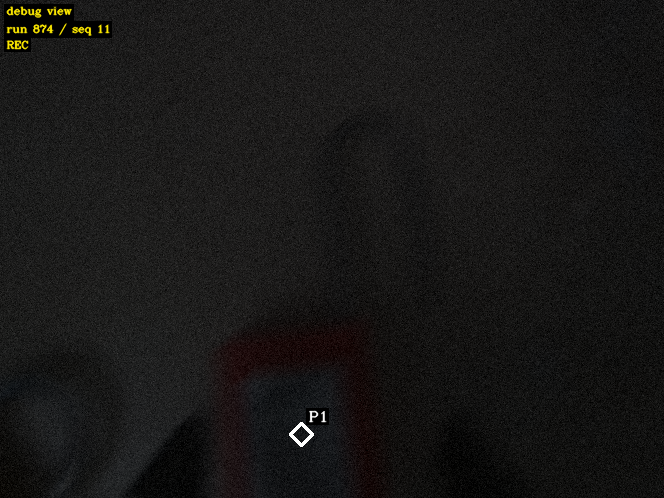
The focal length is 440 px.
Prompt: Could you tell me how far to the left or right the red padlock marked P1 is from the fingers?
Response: Left 0.5cm

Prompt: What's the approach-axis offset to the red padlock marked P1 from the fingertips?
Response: 1.2cm

